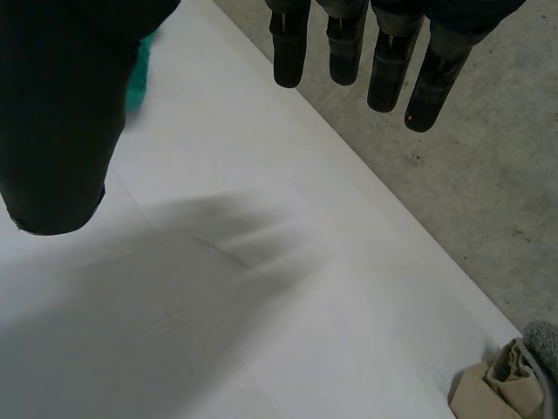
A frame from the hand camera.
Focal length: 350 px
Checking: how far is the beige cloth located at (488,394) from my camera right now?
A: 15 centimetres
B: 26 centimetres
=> B
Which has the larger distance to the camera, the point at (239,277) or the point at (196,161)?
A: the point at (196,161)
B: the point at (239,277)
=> A
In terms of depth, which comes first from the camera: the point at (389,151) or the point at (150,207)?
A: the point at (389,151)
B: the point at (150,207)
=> B
